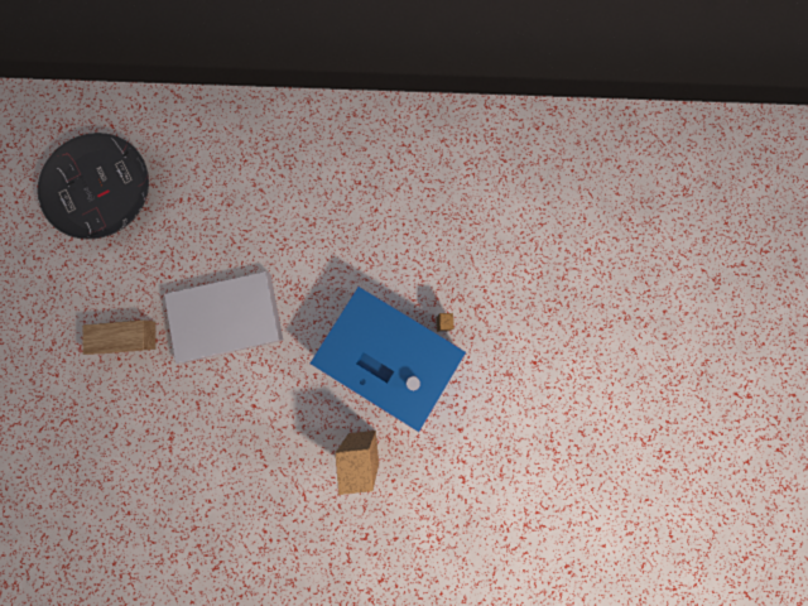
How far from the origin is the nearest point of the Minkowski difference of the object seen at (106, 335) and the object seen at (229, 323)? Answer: 3.2cm
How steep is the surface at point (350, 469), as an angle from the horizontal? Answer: 0 deg
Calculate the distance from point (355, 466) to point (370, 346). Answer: 15.0cm
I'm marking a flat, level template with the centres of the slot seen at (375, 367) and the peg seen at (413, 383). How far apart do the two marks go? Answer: 5.4cm
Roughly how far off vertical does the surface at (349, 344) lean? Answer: 90 deg
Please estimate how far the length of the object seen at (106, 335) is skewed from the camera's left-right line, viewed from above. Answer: 5 deg
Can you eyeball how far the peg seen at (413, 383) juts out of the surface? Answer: 2.0cm
